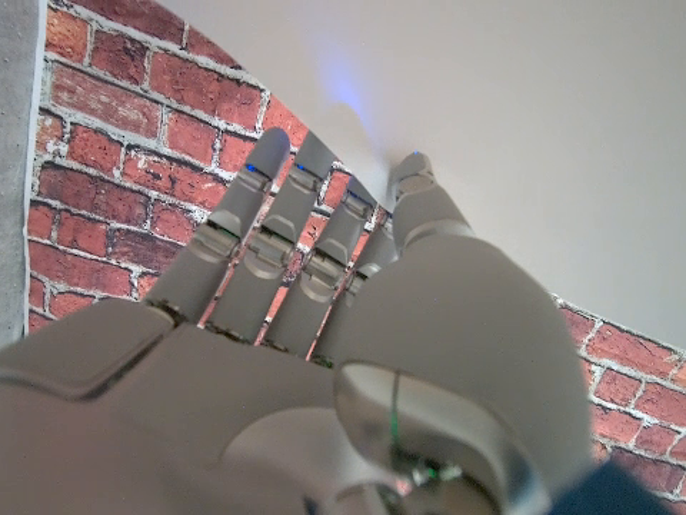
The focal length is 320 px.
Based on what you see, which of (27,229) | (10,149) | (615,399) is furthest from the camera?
(615,399)

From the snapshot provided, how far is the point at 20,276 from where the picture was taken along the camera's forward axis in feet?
1.83

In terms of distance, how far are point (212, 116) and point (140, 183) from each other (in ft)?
0.54

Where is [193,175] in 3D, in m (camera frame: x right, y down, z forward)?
(-0.253, -0.127, 0.525)

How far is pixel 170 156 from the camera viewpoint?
514mm

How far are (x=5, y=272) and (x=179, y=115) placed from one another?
414mm

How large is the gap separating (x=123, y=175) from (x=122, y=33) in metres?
0.20

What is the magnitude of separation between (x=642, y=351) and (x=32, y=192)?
111.2cm

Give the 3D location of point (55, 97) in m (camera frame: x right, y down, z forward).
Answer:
(-0.462, -0.236, 0.487)

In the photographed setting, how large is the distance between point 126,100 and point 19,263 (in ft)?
1.17

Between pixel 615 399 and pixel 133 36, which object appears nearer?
pixel 133 36

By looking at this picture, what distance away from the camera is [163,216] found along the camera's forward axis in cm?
54.0

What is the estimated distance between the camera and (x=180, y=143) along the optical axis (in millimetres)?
510

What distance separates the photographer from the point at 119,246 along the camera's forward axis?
0.55 metres

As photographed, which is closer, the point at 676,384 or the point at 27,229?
the point at 27,229

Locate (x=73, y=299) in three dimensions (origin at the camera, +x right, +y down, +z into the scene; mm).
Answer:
(-504, 73, 558)

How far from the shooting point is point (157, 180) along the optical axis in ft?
1.72

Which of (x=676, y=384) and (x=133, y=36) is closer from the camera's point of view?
(x=133, y=36)

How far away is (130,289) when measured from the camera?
570 millimetres

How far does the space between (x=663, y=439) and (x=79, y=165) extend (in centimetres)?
118.2

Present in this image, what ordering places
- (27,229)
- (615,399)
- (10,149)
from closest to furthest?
(10,149) < (27,229) < (615,399)

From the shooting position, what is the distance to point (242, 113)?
1.647ft

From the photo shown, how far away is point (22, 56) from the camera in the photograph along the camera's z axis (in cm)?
45.0
